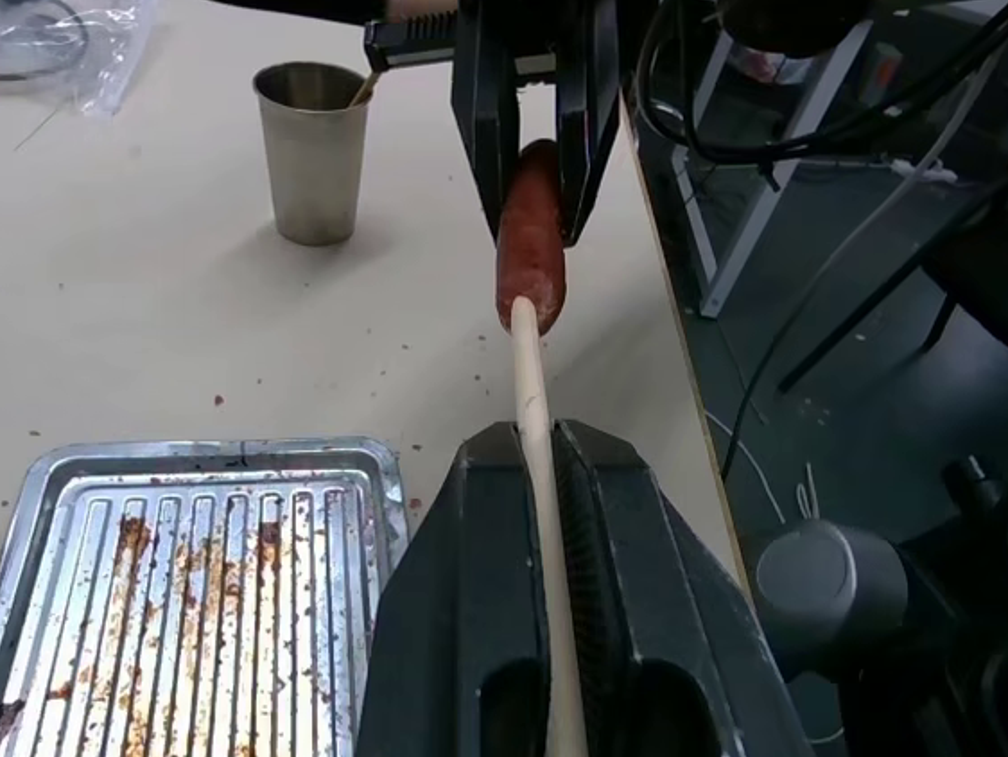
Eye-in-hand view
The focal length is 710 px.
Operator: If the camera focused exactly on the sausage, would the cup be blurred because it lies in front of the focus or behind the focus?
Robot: Behind the focus.
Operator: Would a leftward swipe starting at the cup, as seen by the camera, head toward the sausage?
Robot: No.
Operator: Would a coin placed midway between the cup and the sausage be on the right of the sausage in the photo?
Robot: No.
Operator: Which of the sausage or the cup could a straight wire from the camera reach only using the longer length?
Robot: The cup.
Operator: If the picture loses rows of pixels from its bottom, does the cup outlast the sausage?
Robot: Yes.
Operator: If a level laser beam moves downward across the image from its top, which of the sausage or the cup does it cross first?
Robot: The cup.
